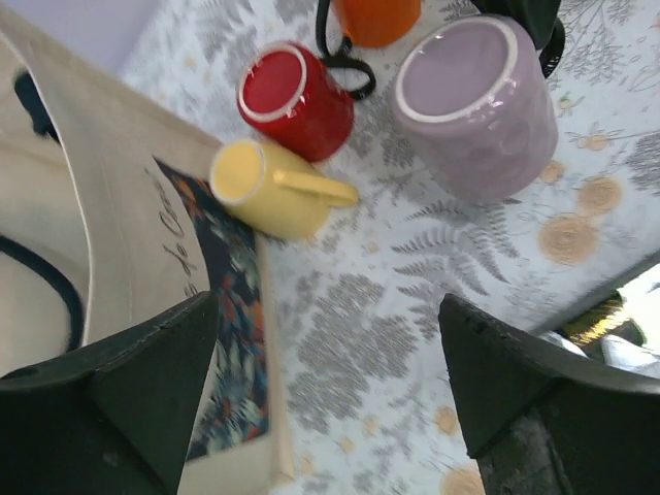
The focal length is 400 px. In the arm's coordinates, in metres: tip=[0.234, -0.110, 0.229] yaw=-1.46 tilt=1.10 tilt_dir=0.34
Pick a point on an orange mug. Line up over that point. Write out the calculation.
Orange mug: at (372, 23)
Spot straight below the gripper: (430, 316)
Error right in the picture ~ -0.036 m
Error up in the picture ~ 0.270 m
Picture right, in the arm's axes = (cos(yaw), sin(yaw)) = (cos(-1.46), sin(-1.46)) = (0.111, -0.994)
Picture up, in the arm's axes = (-sin(yaw), cos(yaw)) = (0.994, 0.111)
Move = error right * picture right + error up * picture up = -0.036 * (0.111, -0.994) + 0.270 * (0.994, 0.111) = (0.264, 0.066) m
Goal = tip + move = (0.234, -0.110) + (0.264, 0.066) = (0.498, -0.044) m
Distance to move = sqrt(0.264**2 + 0.066**2) = 0.272 m
Lined up before moving (within 0.02 m)? 0.272 >= 0.02, so no
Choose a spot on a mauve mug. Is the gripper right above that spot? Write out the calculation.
Mauve mug: at (472, 110)
Spot straight below the gripper: (430, 316)
Error right in the picture ~ 0.051 m
Error up in the picture ~ 0.108 m
Picture right, in the arm's axes = (cos(yaw), sin(yaw)) = (cos(-1.46), sin(-1.46)) = (0.111, -0.994)
Picture up, in the arm's axes = (-sin(yaw), cos(yaw)) = (0.994, 0.111)
Move = error right * picture right + error up * picture up = 0.051 * (0.111, -0.994) + 0.108 * (0.994, 0.111) = (0.113, -0.039) m
Goal = tip + move = (0.234, -0.110) + (0.113, -0.039) = (0.347, -0.149) m
Distance to move = sqrt(0.113**2 + (-0.039)**2) = 0.120 m
Lined up (within 0.02 m)? 0.120 >= 0.02, so no
